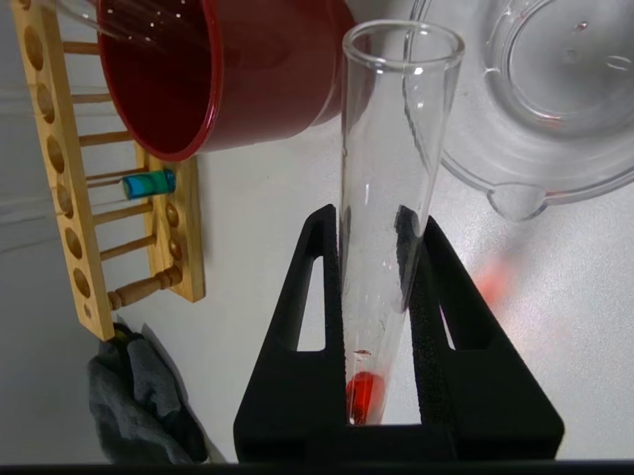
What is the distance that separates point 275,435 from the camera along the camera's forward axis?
0.221 feet

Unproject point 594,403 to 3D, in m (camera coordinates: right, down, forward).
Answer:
(0.120, 0.072, 0.177)

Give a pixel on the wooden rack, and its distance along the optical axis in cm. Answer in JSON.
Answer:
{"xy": [68, 198], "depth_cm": 26.7}

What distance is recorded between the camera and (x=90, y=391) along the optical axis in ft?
1.53

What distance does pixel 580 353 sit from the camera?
0.17m

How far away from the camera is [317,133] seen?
0.23 m

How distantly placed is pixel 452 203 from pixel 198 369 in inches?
12.58

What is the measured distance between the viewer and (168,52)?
0.19 m

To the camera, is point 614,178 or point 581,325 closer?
point 614,178

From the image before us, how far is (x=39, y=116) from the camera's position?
25.7cm

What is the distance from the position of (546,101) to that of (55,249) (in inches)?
19.94

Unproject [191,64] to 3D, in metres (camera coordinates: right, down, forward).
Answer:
(-0.057, -0.079, 0.196)

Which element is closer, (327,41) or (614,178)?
(614,178)

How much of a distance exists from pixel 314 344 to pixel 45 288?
37.3cm

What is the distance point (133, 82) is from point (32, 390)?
19.33 inches

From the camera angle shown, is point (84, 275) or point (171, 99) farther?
point (84, 275)

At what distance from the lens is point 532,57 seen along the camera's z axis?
0.505ft

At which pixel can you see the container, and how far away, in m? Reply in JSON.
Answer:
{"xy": [576, 171], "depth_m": 0.157}

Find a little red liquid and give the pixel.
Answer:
(364,396)

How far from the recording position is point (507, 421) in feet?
0.21
